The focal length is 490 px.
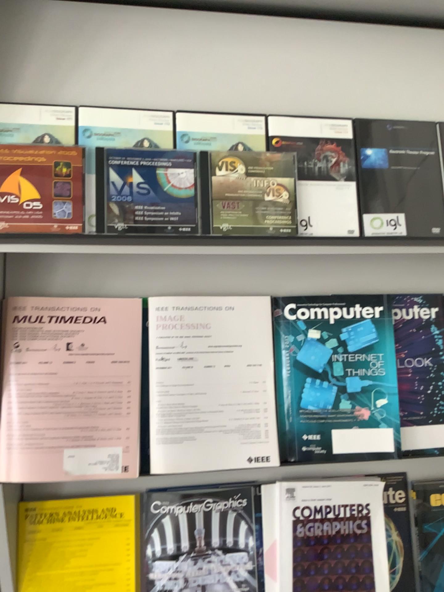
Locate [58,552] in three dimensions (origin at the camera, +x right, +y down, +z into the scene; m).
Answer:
(-0.29, 0.46, 0.86)

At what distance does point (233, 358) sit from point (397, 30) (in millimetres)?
603

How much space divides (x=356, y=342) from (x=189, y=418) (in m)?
0.31

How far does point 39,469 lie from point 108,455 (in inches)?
4.0

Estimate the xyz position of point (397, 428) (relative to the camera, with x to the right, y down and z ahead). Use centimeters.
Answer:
(30, 24, 83)

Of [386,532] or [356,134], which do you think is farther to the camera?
[386,532]

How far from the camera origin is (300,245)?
0.74 meters

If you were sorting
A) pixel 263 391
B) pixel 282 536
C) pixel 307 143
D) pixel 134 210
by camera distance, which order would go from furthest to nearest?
pixel 282 536 → pixel 263 391 → pixel 307 143 → pixel 134 210

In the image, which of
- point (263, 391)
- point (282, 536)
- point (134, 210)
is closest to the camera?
point (134, 210)

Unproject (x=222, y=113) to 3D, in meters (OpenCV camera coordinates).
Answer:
(0.00, -0.26, 0.73)

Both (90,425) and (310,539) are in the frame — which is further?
(310,539)

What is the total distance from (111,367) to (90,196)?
271mm

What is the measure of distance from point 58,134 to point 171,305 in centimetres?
30

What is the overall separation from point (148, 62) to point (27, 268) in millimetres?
375

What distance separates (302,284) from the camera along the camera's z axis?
2.85ft

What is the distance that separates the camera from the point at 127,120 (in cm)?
71

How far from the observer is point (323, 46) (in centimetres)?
79

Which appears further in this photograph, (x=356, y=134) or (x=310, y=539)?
(x=310, y=539)

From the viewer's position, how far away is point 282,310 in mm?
837

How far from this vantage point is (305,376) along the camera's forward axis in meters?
0.83

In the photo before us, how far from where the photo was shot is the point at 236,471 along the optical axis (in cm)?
92

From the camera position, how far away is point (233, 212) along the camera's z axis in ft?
2.28

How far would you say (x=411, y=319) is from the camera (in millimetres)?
868
